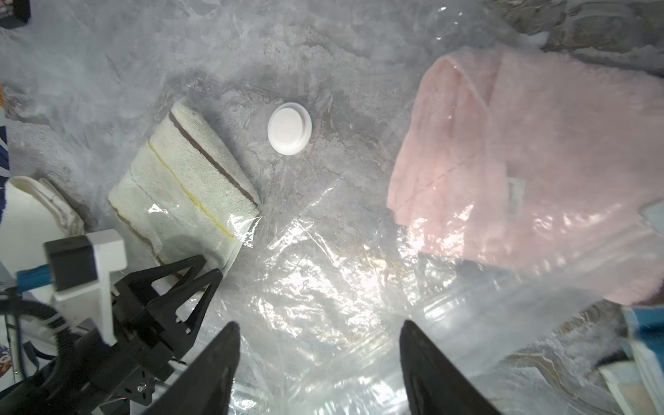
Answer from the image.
Guess how far the surface at x=303, y=169 is from the lens. [cm]
about 27.8 cm
Guess how far the surface at x=293, y=308 is from the lens. [cm]
about 29.3 cm
Guess how far the surface at x=246, y=300 is from the lens. [cm]
about 31.0 cm
Guess how far the surface at x=331, y=232 is from the lens. [cm]
about 27.4 cm
Guess how far the surface at x=142, y=180 is from the lens. [cm]
about 33.9 cm
